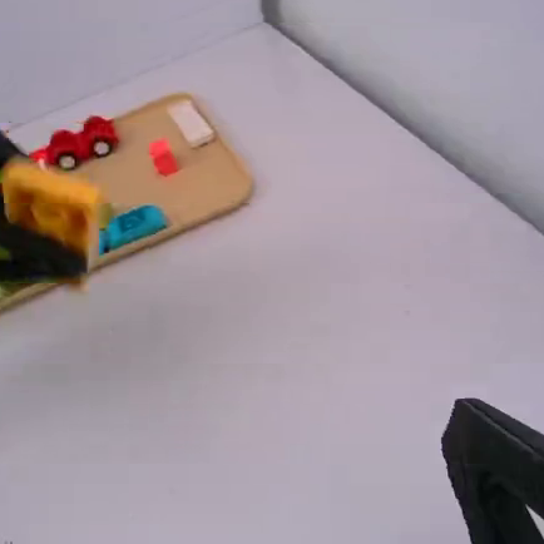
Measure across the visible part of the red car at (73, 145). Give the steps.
Real span ≈ 4.7 cm
Edge pixels: (67, 130), (80, 162)
Apparent span = √((80 − 67)² + (162 − 130)²) = 35 px
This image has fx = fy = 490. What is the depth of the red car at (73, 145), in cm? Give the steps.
Depth = focal length × real span ÷ apparent span = 490 × 4.7 ÷ 35 = 65.8 cm
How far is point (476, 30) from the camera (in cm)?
41.4
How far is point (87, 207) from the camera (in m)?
0.173
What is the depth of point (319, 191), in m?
0.501
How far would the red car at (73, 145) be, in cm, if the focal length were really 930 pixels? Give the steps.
Depth = focal length × real span ÷ apparent span = 930 × 4.7 ÷ 35 = 124.9 cm
